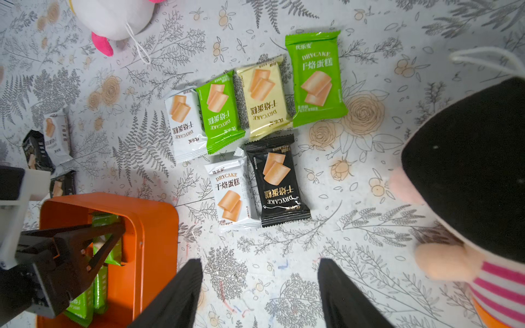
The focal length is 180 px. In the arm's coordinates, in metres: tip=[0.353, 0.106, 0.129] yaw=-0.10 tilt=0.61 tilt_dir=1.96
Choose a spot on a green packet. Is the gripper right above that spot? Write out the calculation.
Green packet: at (312, 48)
Spot straight below the gripper: (291, 222)
Gap right in the image ≈ 0.024 m
Gap up in the image ≈ 0.162 m
Image right, in the arm's axes = (cos(yaw), sin(yaw)) = (cos(-0.10), sin(-0.10)) = (0.995, -0.100)
Image up, in the arm's axes = (-sin(yaw), cos(yaw)) = (0.100, 0.995)
Move = gap right × image right + gap up × image up = 0.024 × (0.995, -0.100) + 0.162 × (0.100, 0.995) = (0.040, 0.159) m
Goal = tip + move = (0.353, 0.106) + (0.040, 0.159) = (0.393, 0.265) m
Length of the move = √(0.040² + 0.159²) = 0.164 m
Lined up (within 0.02 m)? 0.164 ≥ 0.02, so no
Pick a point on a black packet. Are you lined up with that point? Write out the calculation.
Black packet: at (285, 207)
Spot straight below the gripper: (291, 222)
Gap right in the image ≈ -0.005 m
Gap up in the image ≈ 0.015 m
Image right, in the arm's axes = (cos(yaw), sin(yaw)) = (cos(-0.10), sin(-0.10)) = (0.995, -0.100)
Image up, in the arm's axes = (-sin(yaw), cos(yaw)) = (0.100, 0.995)
Move = gap right × image right + gap up × image up = -0.005 × (0.995, -0.100) + 0.015 × (0.100, 0.995) = (-0.003, 0.015) m
Goal = tip + move = (0.353, 0.106) + (-0.003, 0.015) = (0.350, 0.121) m
Length of the move = √((-0.003)² + 0.015²) = 0.015 m
Lined up (within 0.02 m)? 0.015 < 0.02, so yes
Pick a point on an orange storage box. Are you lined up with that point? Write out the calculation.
Orange storage box: at (137, 280)
Spot straight below the gripper: (291, 222)
Gap right in the image ≈ -0.160 m
Gap up in the image ≈ -0.062 m
Image right, in the arm's axes = (cos(yaw), sin(yaw)) = (cos(-0.10), sin(-0.10)) = (0.995, -0.100)
Image up, in the arm's axes = (-sin(yaw), cos(yaw)) = (0.100, 0.995)
Move = gap right × image right + gap up × image up = -0.160 × (0.995, -0.100) + (-0.062) × (0.100, 0.995) = (-0.165, -0.046) m
Goal = tip + move = (0.353, 0.106) + (-0.165, -0.046) = (0.188, 0.060) m
Length of the move = √((-0.165)² + (-0.046)²) = 0.171 m
Lined up (within 0.02 m)? 0.171 ≥ 0.02, so no
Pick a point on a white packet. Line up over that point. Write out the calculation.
White packet: at (181, 100)
Spot straight below the gripper: (291, 222)
Gap right in the image ≈ -0.135 m
Gap up in the image ≈ 0.132 m
Image right, in the arm's axes = (cos(yaw), sin(yaw)) = (cos(-0.10), sin(-0.10)) = (0.995, -0.100)
Image up, in the arm's axes = (-sin(yaw), cos(yaw)) = (0.100, 0.995)
Move = gap right × image right + gap up × image up = -0.135 × (0.995, -0.100) + 0.132 × (0.100, 0.995) = (-0.121, 0.145) m
Goal = tip + move = (0.353, 0.106) + (-0.121, 0.145) = (0.232, 0.251) m
Length of the move = √((-0.121)² + 0.145²) = 0.189 m
Lined up before the move (within 0.02 m)? 0.189 ≥ 0.02, so no
